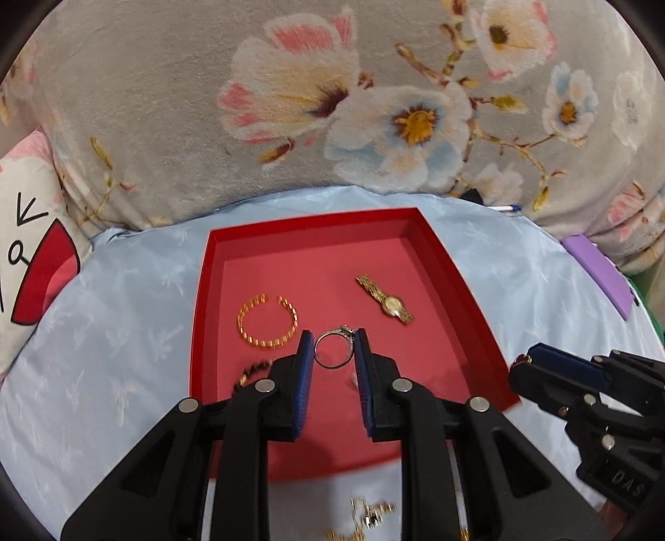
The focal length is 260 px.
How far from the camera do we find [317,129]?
306 mm

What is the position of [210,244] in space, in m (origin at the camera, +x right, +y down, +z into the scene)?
(-0.129, -0.026, 0.247)

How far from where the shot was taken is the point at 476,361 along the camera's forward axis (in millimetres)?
201

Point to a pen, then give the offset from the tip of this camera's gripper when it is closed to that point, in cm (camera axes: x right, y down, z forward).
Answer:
(504, 207), offset (34.5, -15.9, 28.7)

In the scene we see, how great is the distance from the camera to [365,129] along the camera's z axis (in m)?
0.31

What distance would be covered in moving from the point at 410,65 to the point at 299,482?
17.27 inches

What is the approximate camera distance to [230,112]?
0.26 m

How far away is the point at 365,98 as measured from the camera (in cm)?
27.1

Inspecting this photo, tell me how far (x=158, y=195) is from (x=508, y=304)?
54.1 cm

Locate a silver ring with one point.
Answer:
(333, 347)

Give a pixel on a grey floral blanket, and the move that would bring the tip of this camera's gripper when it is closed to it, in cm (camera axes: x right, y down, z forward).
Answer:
[332, 91], offset (0.0, -25.5, 13.1)

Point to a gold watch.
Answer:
(385, 300)

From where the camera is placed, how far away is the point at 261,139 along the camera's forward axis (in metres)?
0.31

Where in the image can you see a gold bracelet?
(267, 321)

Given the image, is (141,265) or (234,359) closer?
(234,359)

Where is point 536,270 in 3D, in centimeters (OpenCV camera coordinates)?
(32.1, 0.1, 30.8)

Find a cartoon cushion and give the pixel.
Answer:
[29, 249]

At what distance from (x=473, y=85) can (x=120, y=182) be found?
1.824 feet

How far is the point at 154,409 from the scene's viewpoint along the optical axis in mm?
170

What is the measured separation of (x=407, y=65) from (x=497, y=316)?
0.33 m

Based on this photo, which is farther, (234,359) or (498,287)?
(498,287)

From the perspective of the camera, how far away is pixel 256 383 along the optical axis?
3.10 inches

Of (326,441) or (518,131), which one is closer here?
(326,441)
